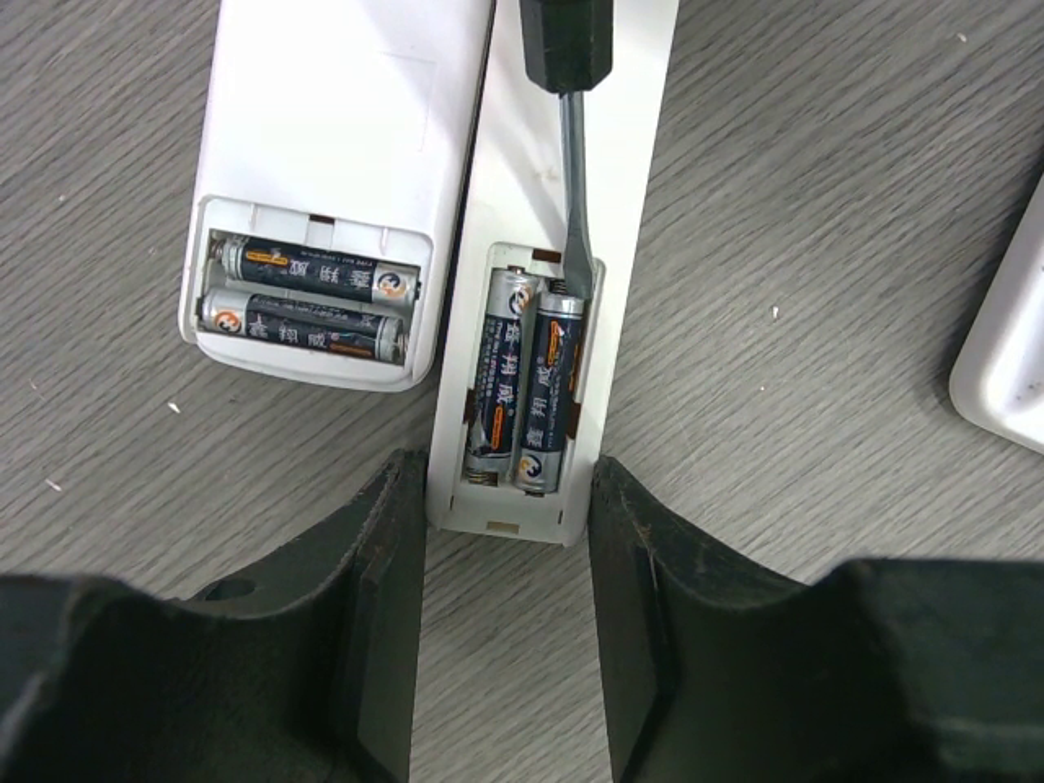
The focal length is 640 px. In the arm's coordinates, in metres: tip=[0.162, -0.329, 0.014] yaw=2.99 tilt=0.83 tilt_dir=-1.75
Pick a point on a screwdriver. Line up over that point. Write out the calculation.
Screwdriver: pixel (566, 33)
Going straight down, the gripper lands at: (509, 473)
Error right in the image ≈ 0.006 m
Error up in the image ≈ 0.071 m
Image right, in the arm's axes = (cos(yaw), sin(yaw)) = (cos(2.99), sin(2.99)) = (-0.989, 0.151)
Image up, in the arm's axes = (-sin(yaw), cos(yaw)) = (-0.151, -0.989)
Move = error right × image right + error up × image up = 0.006 × (-0.989, 0.151) + 0.071 × (-0.151, -0.989) = (-0.017, -0.069) m
New position = tip + move = (0.162, -0.329) + (-0.017, -0.069) = (0.145, -0.398) m
Distance to move = √((-0.017)² + (-0.069)²) = 0.071 m
Already lined up (within 0.02 m)? 0.071 ≥ 0.02, so no
